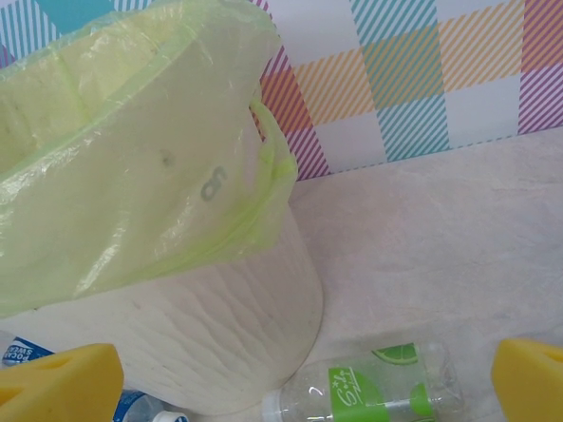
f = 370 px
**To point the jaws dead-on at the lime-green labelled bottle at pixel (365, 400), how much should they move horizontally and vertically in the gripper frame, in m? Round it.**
Right by 0.05 meters, down by 0.17 meters

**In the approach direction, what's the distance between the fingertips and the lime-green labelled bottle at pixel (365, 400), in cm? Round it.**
12 centimeters

